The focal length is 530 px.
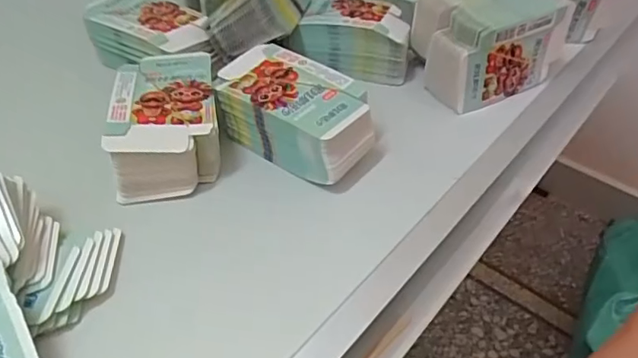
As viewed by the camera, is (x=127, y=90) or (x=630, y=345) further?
(x=127, y=90)

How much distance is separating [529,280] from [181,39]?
109.4cm

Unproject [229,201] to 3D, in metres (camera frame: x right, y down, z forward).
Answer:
(-0.081, 0.020, 0.472)

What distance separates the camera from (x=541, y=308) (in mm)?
1244

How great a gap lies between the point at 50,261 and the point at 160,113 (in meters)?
0.143

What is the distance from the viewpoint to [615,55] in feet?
2.272

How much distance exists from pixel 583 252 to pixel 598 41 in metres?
0.893

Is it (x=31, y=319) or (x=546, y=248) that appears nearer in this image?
(x=31, y=319)

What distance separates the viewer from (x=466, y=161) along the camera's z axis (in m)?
0.570

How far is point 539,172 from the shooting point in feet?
1.830

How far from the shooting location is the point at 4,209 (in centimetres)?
35.2

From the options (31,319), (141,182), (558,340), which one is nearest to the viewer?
(31,319)

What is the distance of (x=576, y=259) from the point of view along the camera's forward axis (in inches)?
54.72

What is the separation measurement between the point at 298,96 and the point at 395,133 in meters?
0.138

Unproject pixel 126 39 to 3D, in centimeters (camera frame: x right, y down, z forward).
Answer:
(-19.9, -14.5, 54.4)

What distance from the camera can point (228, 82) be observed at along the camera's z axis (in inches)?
18.97

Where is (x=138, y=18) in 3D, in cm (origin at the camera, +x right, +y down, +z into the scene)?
(-19.1, -17.0, 55.7)

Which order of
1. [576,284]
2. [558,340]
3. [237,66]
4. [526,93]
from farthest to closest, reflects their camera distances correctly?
[576,284] → [558,340] → [526,93] → [237,66]

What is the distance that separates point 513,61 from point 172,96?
1.143 ft

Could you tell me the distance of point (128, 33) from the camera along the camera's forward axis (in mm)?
538

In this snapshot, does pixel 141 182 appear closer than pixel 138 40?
Yes

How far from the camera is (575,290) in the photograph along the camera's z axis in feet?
4.271
